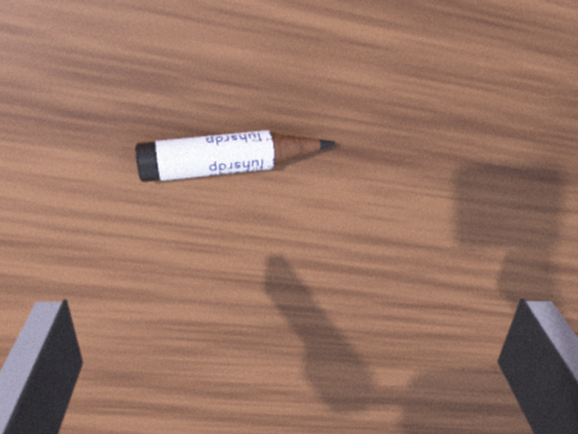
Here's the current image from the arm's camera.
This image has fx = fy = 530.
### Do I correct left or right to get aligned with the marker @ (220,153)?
From what I can see, left.

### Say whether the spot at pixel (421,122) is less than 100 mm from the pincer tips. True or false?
false

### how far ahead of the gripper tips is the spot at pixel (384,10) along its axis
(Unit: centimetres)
About 16.9 cm along the axis.

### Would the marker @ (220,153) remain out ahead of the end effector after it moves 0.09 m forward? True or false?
true

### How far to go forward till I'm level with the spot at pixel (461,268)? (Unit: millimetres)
151 mm along the approach axis.

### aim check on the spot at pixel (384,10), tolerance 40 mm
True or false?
false

